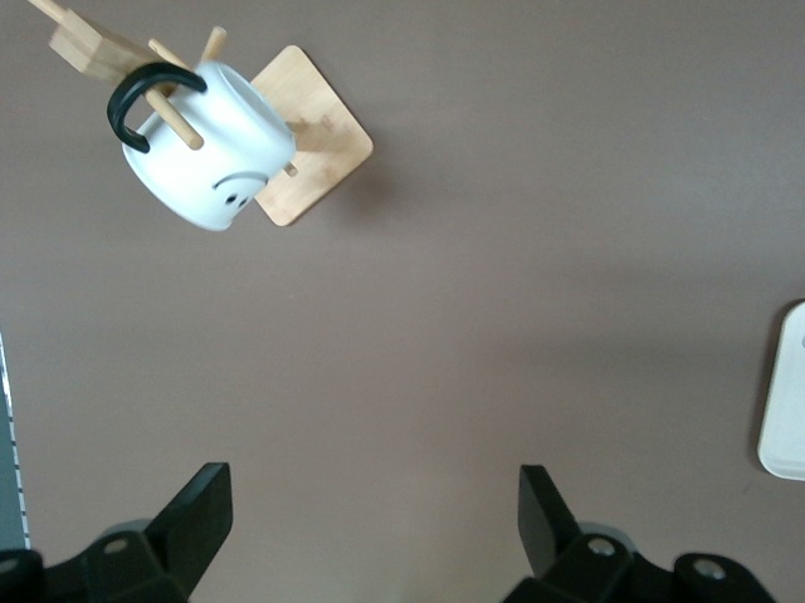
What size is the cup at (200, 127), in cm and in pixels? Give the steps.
True span ≈ 10.0 cm
Edge pixels: (145, 185), (245, 80)
Span in pixels = √((245 − 145)² + (185 − 80)²) = 145 px
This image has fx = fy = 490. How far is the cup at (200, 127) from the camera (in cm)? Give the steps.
Depth = focal length × true span / span in pixels = 490 × 10.0 / 145 = 33.8 cm
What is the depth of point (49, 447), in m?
0.732
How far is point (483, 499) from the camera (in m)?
0.654
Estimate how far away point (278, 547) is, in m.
0.708
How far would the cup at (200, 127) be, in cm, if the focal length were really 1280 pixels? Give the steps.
Depth = focal length × true span / span in pixels = 1280 × 10.0 / 145 = 88.3 cm
